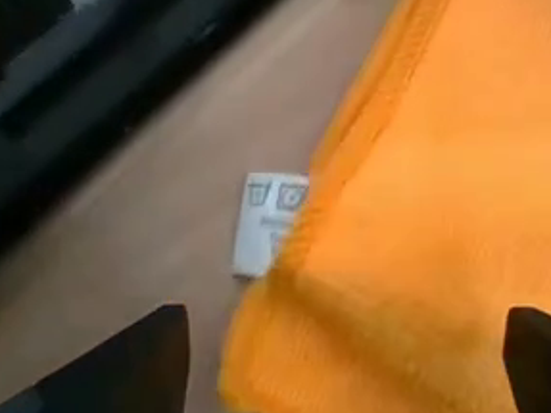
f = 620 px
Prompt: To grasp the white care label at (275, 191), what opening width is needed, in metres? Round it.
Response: 0.01 metres

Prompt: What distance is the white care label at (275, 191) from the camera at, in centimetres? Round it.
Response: 13 centimetres

